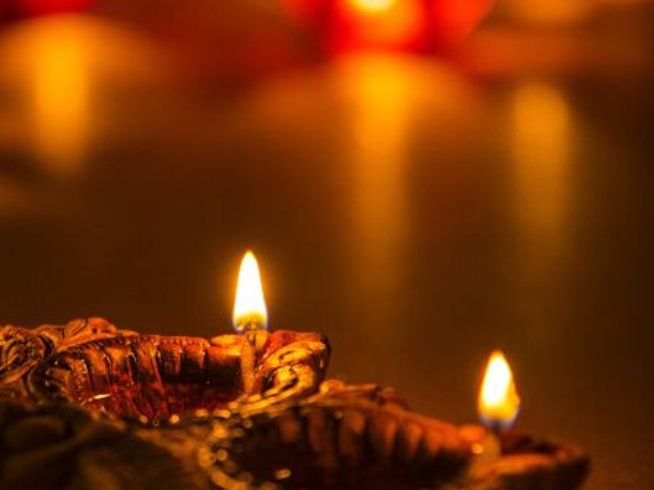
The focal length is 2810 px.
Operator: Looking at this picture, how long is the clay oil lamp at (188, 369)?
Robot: ~70 mm
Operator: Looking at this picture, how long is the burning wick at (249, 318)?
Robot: ~34 mm
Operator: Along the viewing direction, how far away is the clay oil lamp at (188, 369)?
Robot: ~665 mm
